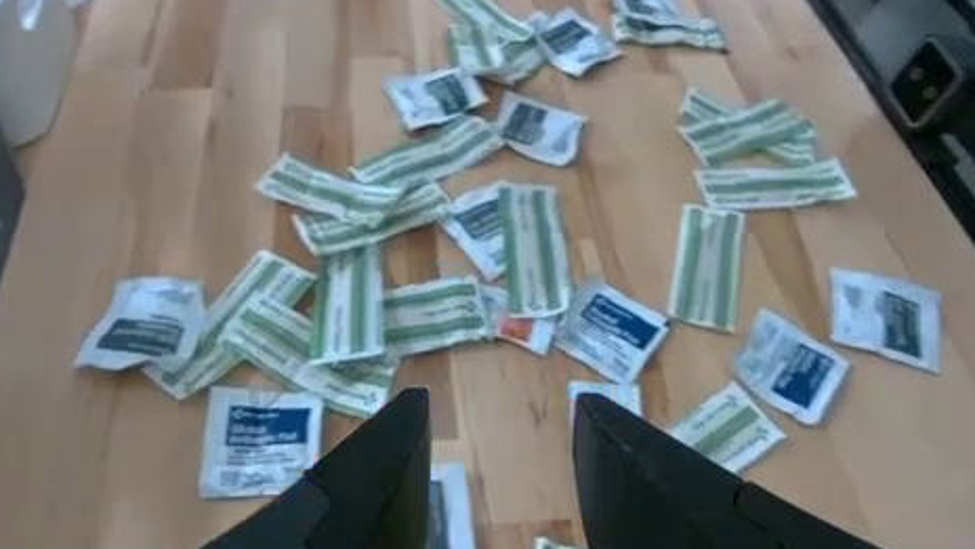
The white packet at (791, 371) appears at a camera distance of 34 cm.
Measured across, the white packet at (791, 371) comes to 5 cm.
